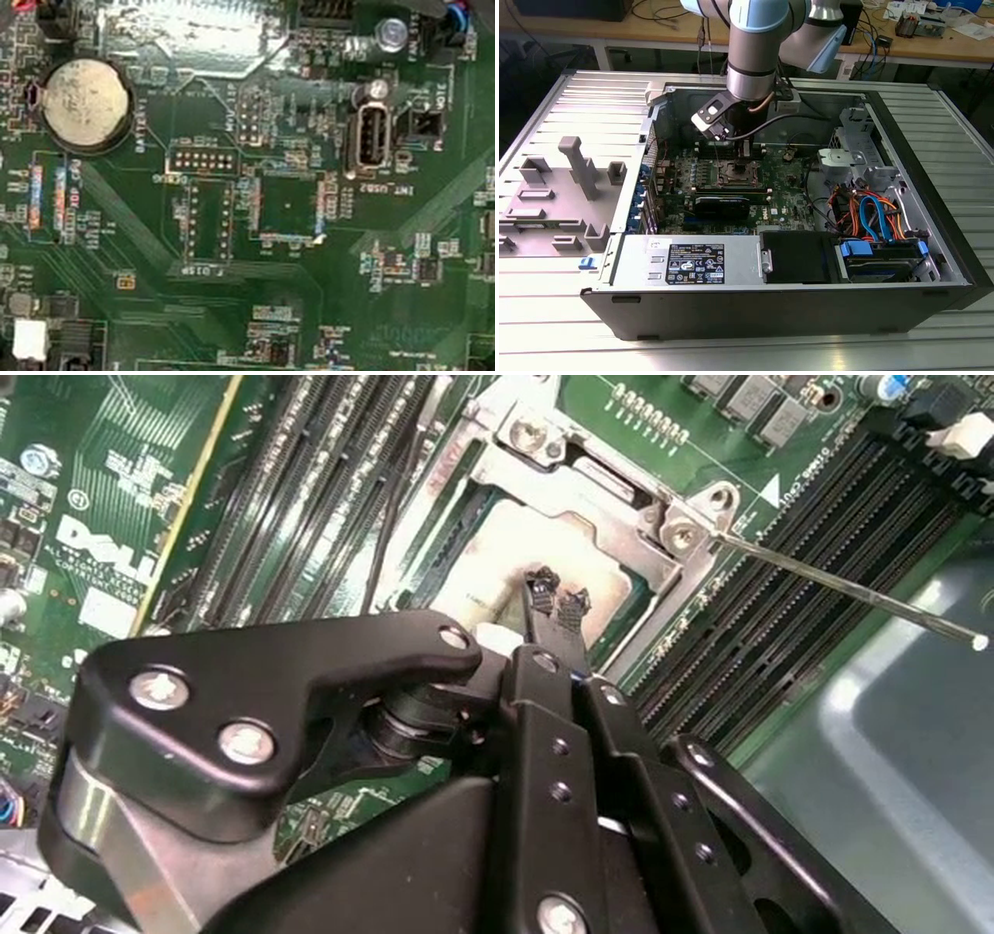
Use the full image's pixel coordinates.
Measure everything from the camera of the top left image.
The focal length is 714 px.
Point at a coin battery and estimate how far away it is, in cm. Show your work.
Location: (86, 101)
Endpoints: (57, 65), (116, 144)
Size in the image = √((116 - 57)² + (144 - 65)²) = 99 px
Physical size ≈ 2.2 cm
Depth = focal length · physical size / size in the image = 714 · 2.2 / 99 = 15.9 cm
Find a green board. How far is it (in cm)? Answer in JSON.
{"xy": [239, 241], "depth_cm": 16.9}
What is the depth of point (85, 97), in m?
0.162
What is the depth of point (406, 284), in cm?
17.0
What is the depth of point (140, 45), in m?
0.168
